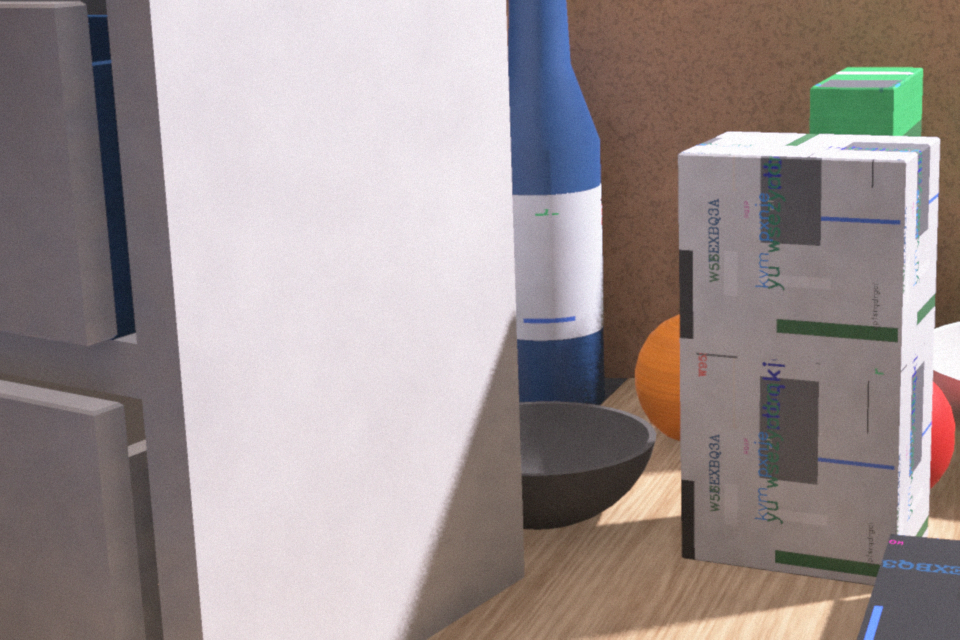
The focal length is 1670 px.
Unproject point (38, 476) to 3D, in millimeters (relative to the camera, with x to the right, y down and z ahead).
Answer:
(-136, 48, 516)

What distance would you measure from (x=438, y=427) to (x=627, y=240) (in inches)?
13.06

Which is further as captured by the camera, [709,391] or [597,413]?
[597,413]

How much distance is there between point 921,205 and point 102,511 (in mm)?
320

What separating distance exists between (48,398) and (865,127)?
0.41 metres

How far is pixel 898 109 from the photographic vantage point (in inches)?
30.03

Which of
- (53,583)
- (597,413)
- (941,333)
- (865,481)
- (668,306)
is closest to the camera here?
(53,583)

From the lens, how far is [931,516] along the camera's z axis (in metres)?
0.71

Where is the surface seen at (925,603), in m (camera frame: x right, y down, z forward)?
(0.151, 0.096, 0.568)

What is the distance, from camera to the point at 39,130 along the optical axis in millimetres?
480

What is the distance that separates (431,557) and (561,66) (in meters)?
0.32

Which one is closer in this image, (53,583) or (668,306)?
(53,583)

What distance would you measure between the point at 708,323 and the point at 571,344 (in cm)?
21.9

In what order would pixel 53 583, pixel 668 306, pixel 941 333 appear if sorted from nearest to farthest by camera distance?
pixel 53 583, pixel 941 333, pixel 668 306

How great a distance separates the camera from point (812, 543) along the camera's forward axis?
646 millimetres

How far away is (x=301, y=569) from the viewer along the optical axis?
54.3 centimetres

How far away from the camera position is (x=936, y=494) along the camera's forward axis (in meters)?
0.73

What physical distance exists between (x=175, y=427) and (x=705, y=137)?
0.46m

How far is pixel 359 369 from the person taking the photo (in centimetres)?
55.7

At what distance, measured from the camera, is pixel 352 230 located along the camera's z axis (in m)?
0.55

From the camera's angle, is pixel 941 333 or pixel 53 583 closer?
pixel 53 583

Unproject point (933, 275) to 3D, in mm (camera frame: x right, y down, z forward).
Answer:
(178, -17, 655)

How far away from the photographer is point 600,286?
86.8 cm
